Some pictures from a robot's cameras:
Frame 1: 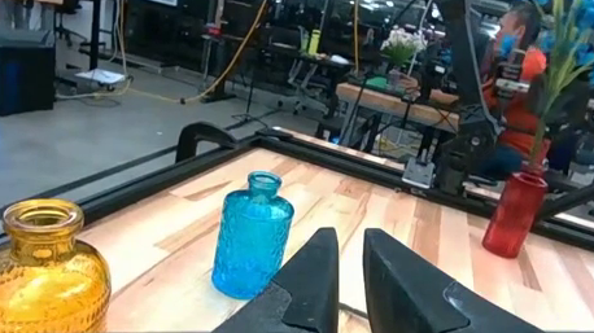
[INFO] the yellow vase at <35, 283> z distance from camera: 7.9 in
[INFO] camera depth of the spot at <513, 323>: 2.3 in
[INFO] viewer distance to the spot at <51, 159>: 99.3 in
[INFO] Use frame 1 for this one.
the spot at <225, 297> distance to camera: 14.7 in
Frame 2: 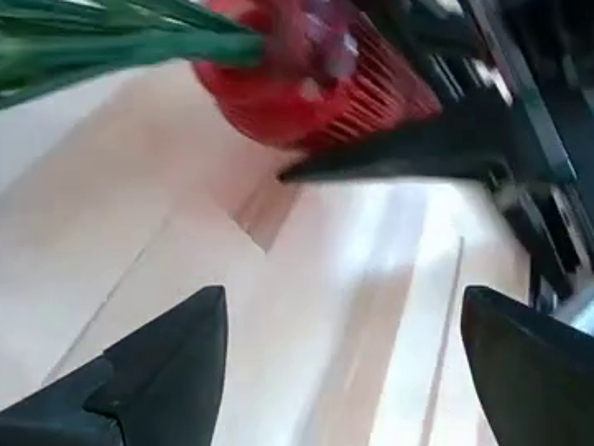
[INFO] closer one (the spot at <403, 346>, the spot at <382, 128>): the spot at <382, 128>
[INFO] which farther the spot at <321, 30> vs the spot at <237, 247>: the spot at <237, 247>
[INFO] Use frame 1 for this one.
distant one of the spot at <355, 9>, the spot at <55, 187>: the spot at <355, 9>
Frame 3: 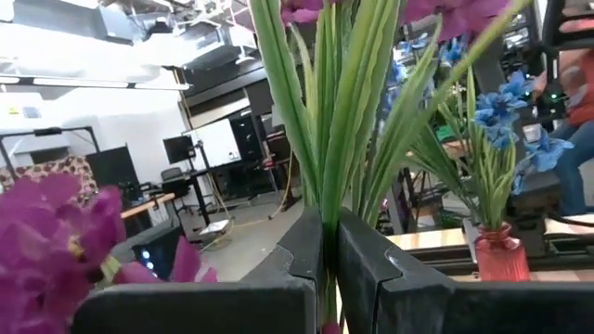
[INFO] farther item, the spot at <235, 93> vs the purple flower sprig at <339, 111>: the spot at <235, 93>
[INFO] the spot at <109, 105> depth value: 169.3 in
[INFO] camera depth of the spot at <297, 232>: 3.3 in
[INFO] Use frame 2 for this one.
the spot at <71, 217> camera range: 6.5 in
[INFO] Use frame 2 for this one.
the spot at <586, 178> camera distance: 5.7 in
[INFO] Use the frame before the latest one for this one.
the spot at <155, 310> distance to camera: 7.0 in
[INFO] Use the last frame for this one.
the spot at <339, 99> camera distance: 3.8 in
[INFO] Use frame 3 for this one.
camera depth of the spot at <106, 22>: 136.7 in
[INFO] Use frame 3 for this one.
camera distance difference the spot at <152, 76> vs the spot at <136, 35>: 35.6 in
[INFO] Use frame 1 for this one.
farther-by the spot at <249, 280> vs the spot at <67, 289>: 6.4 in
